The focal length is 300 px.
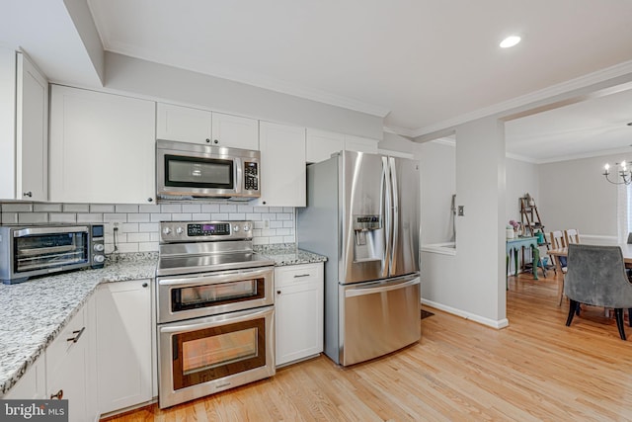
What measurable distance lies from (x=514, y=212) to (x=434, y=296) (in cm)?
389

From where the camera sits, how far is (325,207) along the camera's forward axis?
2.63 meters

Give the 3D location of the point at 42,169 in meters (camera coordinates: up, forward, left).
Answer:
(0.26, 1.87, 1.73)

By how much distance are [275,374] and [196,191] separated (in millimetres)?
1565

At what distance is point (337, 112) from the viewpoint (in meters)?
3.05

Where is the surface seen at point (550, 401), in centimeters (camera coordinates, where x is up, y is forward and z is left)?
(-129, 201, -159)

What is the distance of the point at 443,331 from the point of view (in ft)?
10.5

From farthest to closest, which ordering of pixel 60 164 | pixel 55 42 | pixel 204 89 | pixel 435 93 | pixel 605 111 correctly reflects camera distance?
pixel 605 111, pixel 435 93, pixel 204 89, pixel 60 164, pixel 55 42

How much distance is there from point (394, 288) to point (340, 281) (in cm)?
56

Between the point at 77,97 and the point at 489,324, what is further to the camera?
the point at 489,324

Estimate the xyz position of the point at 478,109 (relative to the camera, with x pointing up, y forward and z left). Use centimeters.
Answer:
(116, 337, -185)

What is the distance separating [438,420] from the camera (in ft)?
6.07

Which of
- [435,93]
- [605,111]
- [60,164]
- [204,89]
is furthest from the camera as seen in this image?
[605,111]

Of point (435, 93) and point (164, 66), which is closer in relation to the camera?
point (164, 66)

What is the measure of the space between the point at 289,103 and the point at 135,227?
1.71 metres

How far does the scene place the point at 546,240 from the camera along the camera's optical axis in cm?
640

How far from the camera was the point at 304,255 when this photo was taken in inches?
106

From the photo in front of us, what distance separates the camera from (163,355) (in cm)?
193

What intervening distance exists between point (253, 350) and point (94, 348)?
1.00m

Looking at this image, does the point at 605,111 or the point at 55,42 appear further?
the point at 605,111

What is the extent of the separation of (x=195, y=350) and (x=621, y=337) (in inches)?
157

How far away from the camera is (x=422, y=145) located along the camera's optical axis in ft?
14.6

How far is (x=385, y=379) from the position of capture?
2312 mm
